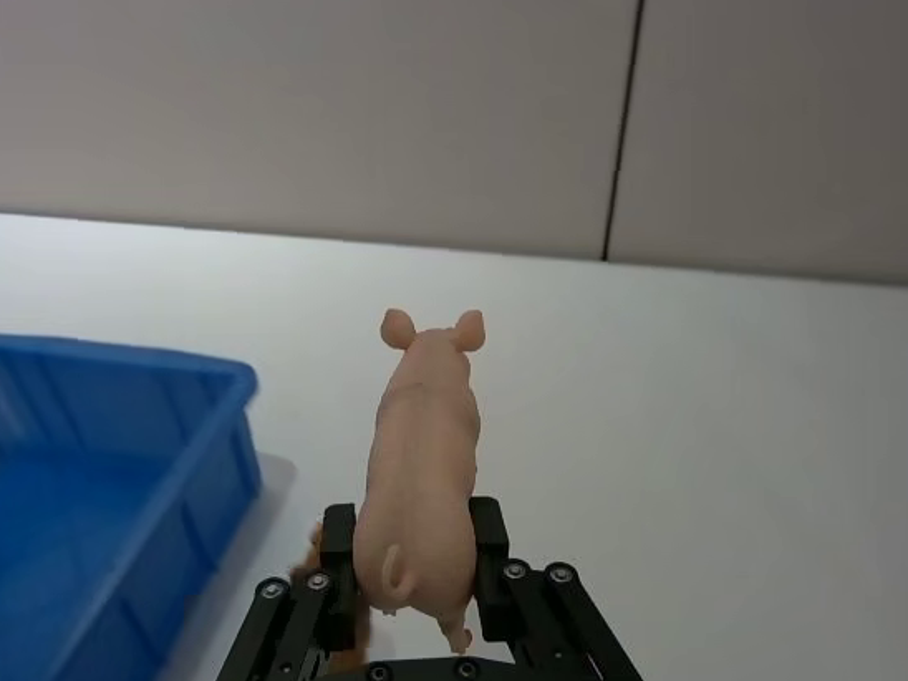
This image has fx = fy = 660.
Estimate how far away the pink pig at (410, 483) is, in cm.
16.5
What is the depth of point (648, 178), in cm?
46.9
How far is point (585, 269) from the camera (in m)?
0.504
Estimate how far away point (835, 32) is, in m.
0.384
